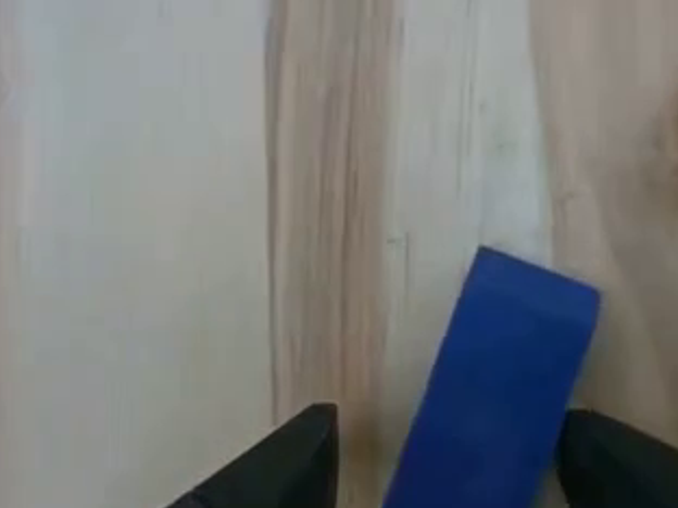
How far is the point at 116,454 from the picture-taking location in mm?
98

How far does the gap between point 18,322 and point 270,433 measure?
1.55 inches

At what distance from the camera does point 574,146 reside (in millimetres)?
89

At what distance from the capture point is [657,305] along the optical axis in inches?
3.40

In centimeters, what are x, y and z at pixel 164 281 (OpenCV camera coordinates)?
(-2.4, 0.4, 9.8)

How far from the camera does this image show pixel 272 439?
0.09m

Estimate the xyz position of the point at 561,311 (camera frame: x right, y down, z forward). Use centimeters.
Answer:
(2.8, 0.7, 8.6)

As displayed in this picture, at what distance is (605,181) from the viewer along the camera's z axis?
0.290ft

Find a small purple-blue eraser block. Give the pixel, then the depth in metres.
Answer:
[485,420], 0.087 metres

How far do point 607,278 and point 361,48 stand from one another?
0.144ft

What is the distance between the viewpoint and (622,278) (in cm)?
8.7

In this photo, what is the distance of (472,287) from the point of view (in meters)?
0.09

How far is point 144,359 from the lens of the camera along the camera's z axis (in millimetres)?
98
